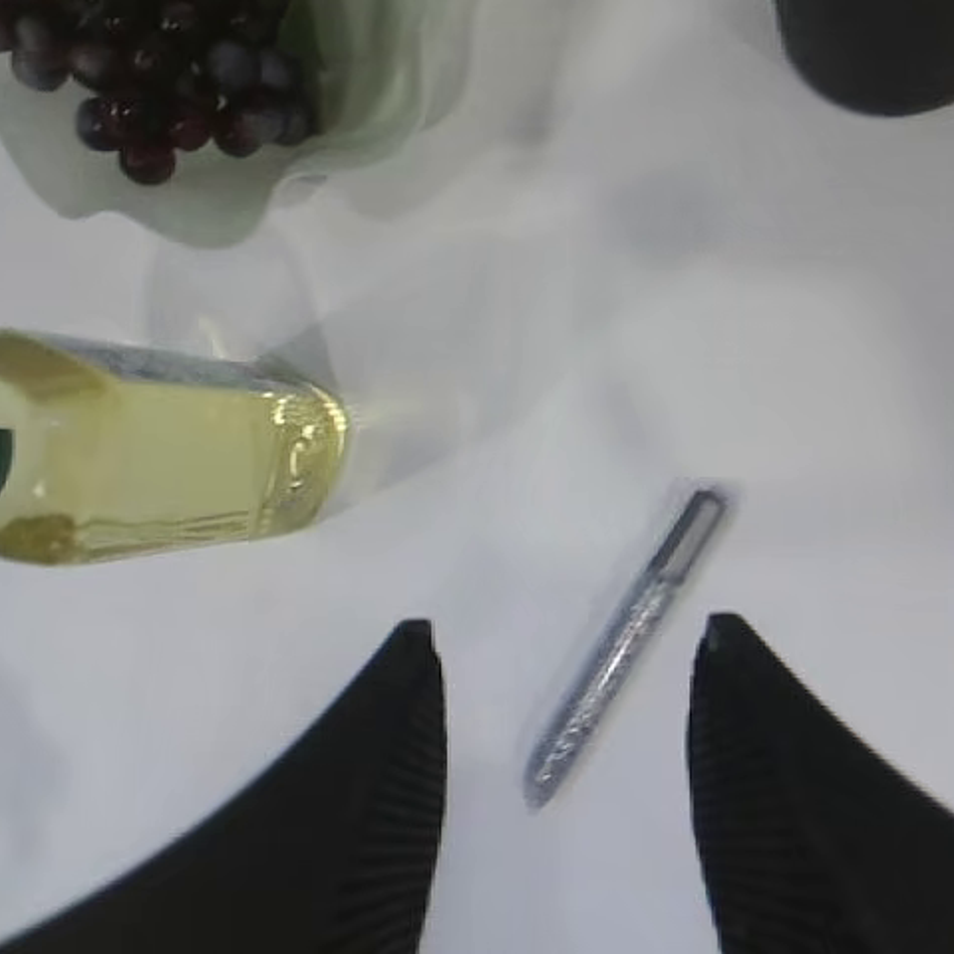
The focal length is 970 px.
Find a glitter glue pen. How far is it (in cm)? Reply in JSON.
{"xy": [627, 644], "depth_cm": 33.9}
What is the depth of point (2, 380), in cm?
25.5
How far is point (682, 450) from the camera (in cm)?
34.4
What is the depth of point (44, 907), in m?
0.425
